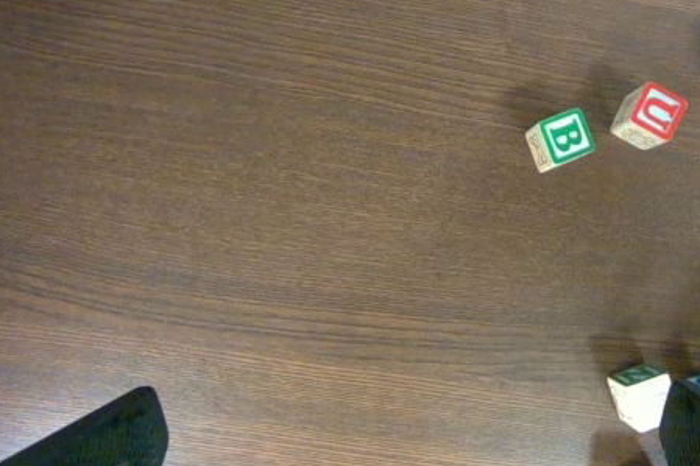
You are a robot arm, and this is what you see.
<question>How much should the hand move in the plane normal to the approach direction to point right at the block at (654,106)?</question>
<answer>15.2 centimeters right, 0.3 centimeters up</answer>
<question>How far to go forward till I'm level with the block at (654,106)?</question>
<answer>25.6 centimeters</answer>
